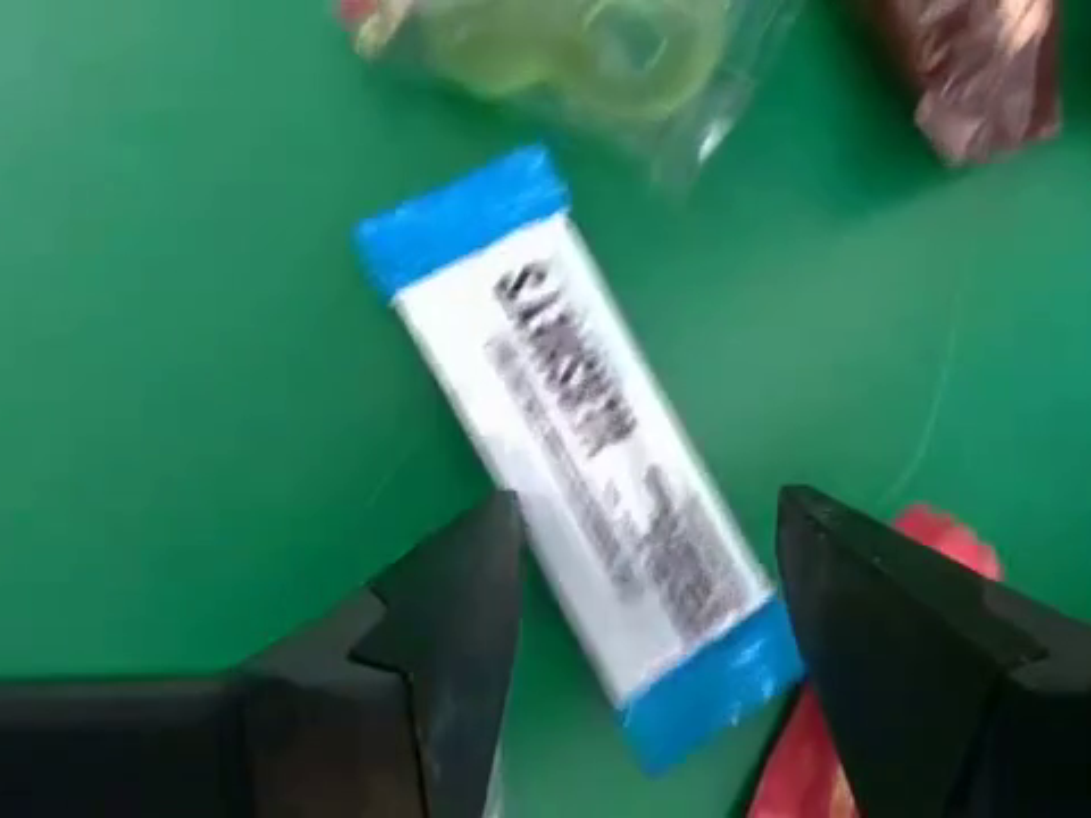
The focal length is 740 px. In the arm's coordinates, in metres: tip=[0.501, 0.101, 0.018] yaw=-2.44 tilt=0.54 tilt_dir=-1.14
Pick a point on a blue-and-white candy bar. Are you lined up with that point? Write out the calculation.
Blue-and-white candy bar: pixel (578, 444)
Spot straight below the gripper: (637, 532)
Offset right in the image ~ -0.009 m
Offset up in the image ~ 0.013 m
Image right, in the arm's axes = (cos(yaw), sin(yaw)) = (cos(-2.44), sin(-2.44)) = (-0.764, -0.645)
Image up, in the arm's axes = (-sin(yaw), cos(yaw)) = (0.645, -0.764)
Move = offset right * image right + offset up * image up = -0.009 * (-0.764, -0.645) + 0.013 * (0.645, -0.764) = (0.015, -0.004) m
Target = tip + move = (0.501, 0.101) + (0.015, -0.004) = (0.516, 0.097) m
Length of the move = sqrt(0.015**2 + (-0.004)**2) = 0.016 m
Lined up (within 0.02 m)? 0.016 < 0.02, so yes
